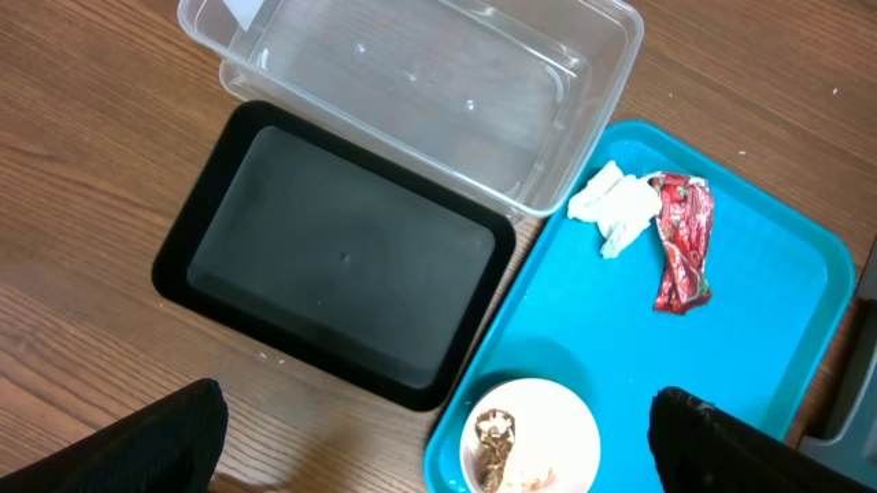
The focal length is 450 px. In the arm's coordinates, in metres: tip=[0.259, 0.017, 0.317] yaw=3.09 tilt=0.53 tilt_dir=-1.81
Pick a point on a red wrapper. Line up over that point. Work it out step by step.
Red wrapper: pixel (683, 191)
Going straight down, the gripper lands at: (401, 307)
Error right in the picture ≈ 0.265 m
Error up in the picture ≈ 0.113 m
Picture right, in the arm's axes = (cos(yaw), sin(yaw)) = (cos(3.09), sin(3.09)) = (-0.999, 0.052)
Picture up, in the arm's axes = (-sin(yaw), cos(yaw)) = (-0.052, -0.999)
Move = error right * picture right + error up * picture up = 0.265 * (-0.999, 0.052) + 0.113 * (-0.052, -0.999) = (-0.271, -0.099) m
Goal = tip + move = (0.259, 0.017) + (-0.271, -0.099) = (-0.012, -0.082) m
Length of the move = sqrt((-0.271)^2 + (-0.099)^2) = 0.289 m
Already lined up (within 0.02 m)? 0.289 >= 0.02, so no
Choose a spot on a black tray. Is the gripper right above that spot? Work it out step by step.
Black tray: pixel (330, 254)
Going straight down, the gripper lands at: (401, 307)
Error right in the picture ≈ -0.066 m
Error up in the picture ≈ 0.050 m
Picture right, in the arm's axes = (cos(yaw), sin(yaw)) = (cos(3.09), sin(3.09)) = (-0.999, 0.052)
Picture up, in the arm's axes = (-sin(yaw), cos(yaw)) = (-0.052, -0.999)
Move = error right * picture right + error up * picture up = -0.066 * (-0.999, 0.052) + 0.050 * (-0.052, -0.999) = (0.063, -0.053) m
Goal = tip + move = (0.259, 0.017) + (0.063, -0.053) = (0.322, -0.036) m
Length of the move = sqrt(0.063^2 + (-0.053)^2) = 0.082 m
Lined up (within 0.02 m)? 0.082 >= 0.02, so no
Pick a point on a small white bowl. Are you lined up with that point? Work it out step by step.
Small white bowl: pixel (555, 425)
Going straight down, the gripper lands at: (401, 307)
Error right in the picture ≈ 0.140 m
Error up in the picture ≈ -0.104 m
Picture right, in the arm's axes = (cos(yaw), sin(yaw)) = (cos(3.09), sin(3.09)) = (-0.999, 0.052)
Picture up, in the arm's axes = (-sin(yaw), cos(yaw)) = (-0.052, -0.999)
Move = error right * picture right + error up * picture up = 0.140 * (-0.999, 0.052) + (-0.104) * (-0.052, -0.999) = (-0.134, 0.111) m
Goal = tip + move = (0.259, 0.017) + (-0.134, 0.111) = (0.125, 0.128) m
Length of the move = sqrt((-0.134)^2 + 0.111^2) = 0.174 m
Lined up (within 0.02 m)? 0.174 >= 0.02, so no
